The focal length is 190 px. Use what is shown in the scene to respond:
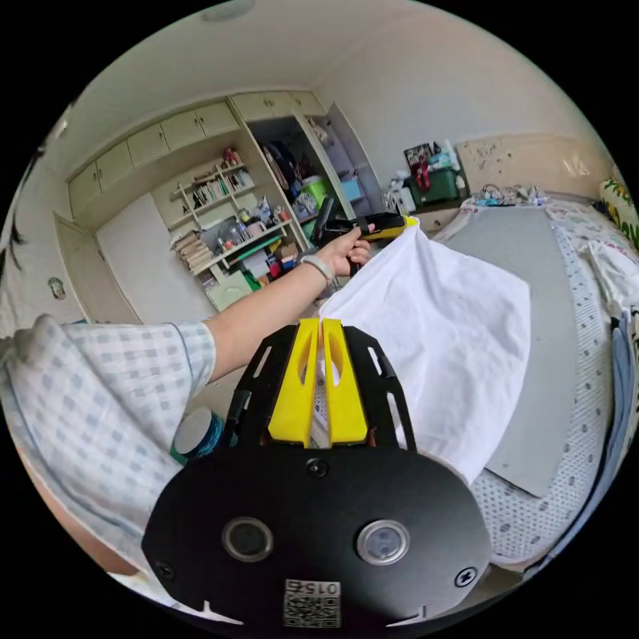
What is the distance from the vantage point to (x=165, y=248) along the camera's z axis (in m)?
1.834

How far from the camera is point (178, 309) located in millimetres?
2118

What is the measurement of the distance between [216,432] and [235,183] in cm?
284.4

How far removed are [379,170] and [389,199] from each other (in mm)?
765

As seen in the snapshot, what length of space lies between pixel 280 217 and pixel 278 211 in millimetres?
96

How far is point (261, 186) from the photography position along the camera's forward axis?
2.047 meters

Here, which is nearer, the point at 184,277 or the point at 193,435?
the point at 193,435

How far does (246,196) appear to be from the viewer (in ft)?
7.271

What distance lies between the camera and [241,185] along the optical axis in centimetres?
205.3

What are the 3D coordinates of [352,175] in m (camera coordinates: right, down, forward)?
(0.475, -2.319, 2.373)

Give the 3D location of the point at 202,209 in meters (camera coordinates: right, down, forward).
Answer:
(-1.557, -1.502, 1.897)

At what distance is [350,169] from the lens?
233.3 cm

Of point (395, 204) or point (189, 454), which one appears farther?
point (395, 204)

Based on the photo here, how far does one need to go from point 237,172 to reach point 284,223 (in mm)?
1210

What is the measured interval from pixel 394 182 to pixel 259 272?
78.20 inches

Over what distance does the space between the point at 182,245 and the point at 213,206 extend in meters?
0.878

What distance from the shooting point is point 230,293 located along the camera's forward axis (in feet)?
6.284

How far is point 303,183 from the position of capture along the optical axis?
2.102m

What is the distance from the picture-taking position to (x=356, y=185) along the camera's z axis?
239.0 cm

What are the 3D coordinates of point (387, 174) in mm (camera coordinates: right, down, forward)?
(907, -2070, 2013)

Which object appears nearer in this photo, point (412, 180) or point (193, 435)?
point (193, 435)
